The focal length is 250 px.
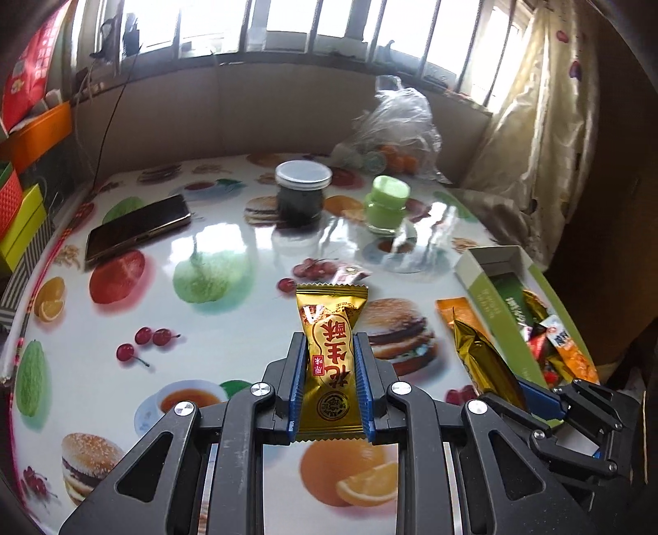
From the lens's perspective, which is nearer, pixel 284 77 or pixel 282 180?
pixel 282 180

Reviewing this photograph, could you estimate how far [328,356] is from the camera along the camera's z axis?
0.354 ft

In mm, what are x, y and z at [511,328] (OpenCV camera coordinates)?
(197, 56, 214)

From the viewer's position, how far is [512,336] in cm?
21.2

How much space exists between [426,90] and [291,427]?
0.705 metres

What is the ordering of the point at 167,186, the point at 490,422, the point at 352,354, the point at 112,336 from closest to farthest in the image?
the point at 490,422 < the point at 352,354 < the point at 112,336 < the point at 167,186

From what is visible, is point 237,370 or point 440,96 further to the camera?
point 440,96

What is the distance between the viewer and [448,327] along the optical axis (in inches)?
9.51

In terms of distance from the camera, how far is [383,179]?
0.308 m

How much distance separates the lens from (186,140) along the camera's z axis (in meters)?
0.404

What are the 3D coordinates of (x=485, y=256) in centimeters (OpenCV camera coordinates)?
(22.2, -2.8, 30.3)

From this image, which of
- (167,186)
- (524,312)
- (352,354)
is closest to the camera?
(352,354)

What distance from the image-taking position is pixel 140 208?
299 mm

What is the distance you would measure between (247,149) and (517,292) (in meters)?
0.560

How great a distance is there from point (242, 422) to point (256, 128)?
0.532 meters

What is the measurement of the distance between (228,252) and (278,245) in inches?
2.24

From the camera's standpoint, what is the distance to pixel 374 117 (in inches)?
15.37

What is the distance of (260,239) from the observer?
11.29 inches

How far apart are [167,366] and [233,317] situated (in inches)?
2.96

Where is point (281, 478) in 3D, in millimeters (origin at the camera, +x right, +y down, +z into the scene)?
(-31, 139, 132)

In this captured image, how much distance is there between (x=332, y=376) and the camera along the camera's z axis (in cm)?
10.3

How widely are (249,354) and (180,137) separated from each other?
463 mm

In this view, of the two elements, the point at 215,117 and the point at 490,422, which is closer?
the point at 490,422
